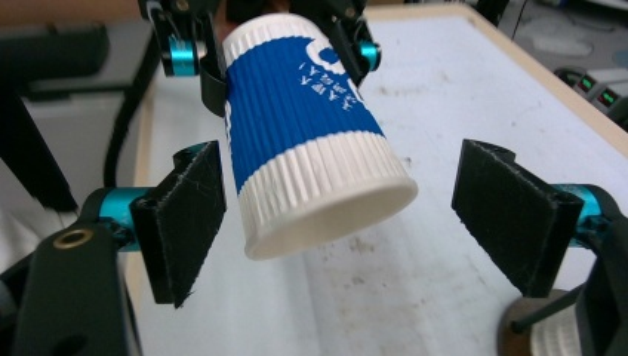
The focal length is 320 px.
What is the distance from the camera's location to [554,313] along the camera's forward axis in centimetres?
19.2

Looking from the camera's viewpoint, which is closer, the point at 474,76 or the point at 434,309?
the point at 434,309

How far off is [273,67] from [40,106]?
158.3cm

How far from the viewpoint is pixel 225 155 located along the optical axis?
1.076 ft

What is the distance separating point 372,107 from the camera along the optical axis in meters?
0.39

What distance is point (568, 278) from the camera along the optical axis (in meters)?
0.26

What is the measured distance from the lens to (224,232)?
273 mm

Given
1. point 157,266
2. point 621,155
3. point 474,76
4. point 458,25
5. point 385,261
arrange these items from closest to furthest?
point 157,266 < point 385,261 < point 621,155 < point 474,76 < point 458,25

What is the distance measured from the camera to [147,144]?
1.098ft

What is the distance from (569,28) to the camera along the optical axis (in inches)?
81.61

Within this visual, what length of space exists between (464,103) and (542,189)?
0.37 m

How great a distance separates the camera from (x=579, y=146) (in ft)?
1.20

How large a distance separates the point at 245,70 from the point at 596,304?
126mm

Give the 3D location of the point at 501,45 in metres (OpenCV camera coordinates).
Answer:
(0.300, -0.213, 0.509)

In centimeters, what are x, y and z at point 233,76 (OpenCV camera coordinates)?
(-3.3, -4.2, 13.2)

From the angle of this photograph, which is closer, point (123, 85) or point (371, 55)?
point (371, 55)

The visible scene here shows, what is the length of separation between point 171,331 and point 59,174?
1.234 feet

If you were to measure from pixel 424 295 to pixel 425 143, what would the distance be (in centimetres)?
17.3

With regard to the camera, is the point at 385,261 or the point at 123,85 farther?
the point at 123,85

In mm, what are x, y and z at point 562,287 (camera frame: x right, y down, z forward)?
(200, 87, 256)

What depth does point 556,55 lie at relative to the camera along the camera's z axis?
185.1cm

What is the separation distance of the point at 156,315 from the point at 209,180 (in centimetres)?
18.2

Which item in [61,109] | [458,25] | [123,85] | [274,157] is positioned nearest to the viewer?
[274,157]
